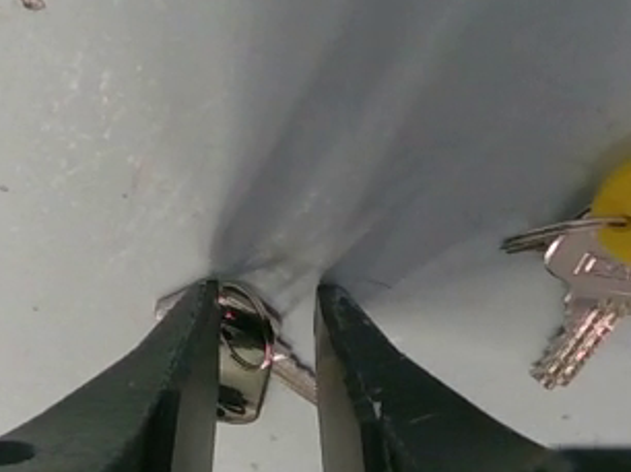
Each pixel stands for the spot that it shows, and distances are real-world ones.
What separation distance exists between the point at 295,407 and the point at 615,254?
0.092 metres

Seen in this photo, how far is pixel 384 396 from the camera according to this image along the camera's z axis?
0.294 feet

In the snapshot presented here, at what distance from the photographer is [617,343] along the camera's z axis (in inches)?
5.73

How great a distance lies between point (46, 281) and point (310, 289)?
0.194 ft

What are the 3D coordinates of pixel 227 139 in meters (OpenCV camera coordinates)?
(-0.014, -0.015, 0.125)

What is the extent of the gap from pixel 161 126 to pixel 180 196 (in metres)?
0.016

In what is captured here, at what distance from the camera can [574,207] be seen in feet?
0.395

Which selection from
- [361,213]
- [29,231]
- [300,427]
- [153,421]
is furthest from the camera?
[300,427]

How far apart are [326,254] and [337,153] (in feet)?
0.083

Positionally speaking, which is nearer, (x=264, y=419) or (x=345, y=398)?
(x=345, y=398)

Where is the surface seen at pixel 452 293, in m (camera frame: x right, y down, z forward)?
(0.024, 0.010, 0.144)

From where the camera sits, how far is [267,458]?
0.705 ft

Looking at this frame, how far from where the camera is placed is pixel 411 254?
0.138m

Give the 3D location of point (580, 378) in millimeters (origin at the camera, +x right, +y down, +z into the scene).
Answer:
(50, 27, 156)

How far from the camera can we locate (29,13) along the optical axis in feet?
0.372

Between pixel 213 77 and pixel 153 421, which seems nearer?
pixel 153 421

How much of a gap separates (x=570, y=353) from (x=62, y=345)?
11.4cm

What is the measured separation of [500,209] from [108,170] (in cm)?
6.5

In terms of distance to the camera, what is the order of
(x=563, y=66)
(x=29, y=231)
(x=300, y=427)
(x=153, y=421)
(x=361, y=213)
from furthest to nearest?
(x=300, y=427) → (x=29, y=231) → (x=361, y=213) → (x=563, y=66) → (x=153, y=421)

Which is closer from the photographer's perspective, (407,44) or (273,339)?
(407,44)

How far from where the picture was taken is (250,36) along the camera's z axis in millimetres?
109

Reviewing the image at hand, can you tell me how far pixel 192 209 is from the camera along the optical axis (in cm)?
14.1

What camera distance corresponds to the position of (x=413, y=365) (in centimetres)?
10.1
